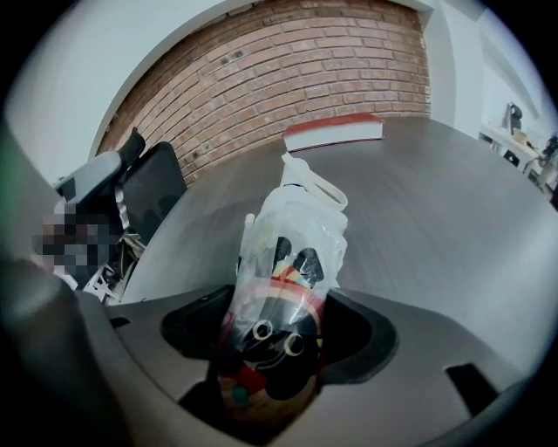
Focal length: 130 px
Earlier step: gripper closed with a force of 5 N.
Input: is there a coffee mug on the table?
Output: No, there's no mug on the table.
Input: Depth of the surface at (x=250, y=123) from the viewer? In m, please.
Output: Roughly 0.578 meters.
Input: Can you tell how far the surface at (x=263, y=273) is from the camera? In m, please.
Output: Somewhere near 0.062 meters.
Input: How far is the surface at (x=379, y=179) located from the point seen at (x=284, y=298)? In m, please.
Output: Best guess: 0.222 meters.
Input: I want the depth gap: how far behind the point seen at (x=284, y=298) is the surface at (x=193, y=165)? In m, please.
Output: About 0.662 meters.
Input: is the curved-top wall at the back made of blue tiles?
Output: No, that wall is reddish-brown brick.
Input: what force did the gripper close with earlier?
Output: 5 N
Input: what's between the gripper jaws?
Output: a cartoon-printed item with a white strap
